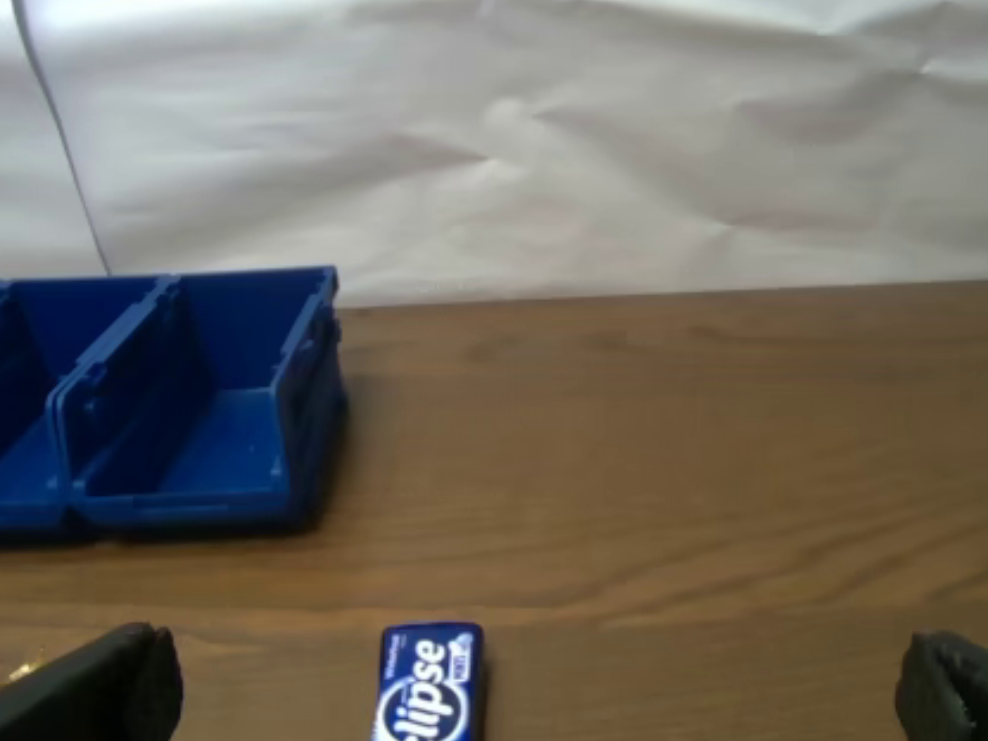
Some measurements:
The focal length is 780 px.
The left/right gap between the gripper fingers and the blue mint pack measures 4 centimeters left.
From the lens, the blue mint pack is about 27 centimeters away.
In the camera picture, the vertical way to aim at the blue mint pack is down.
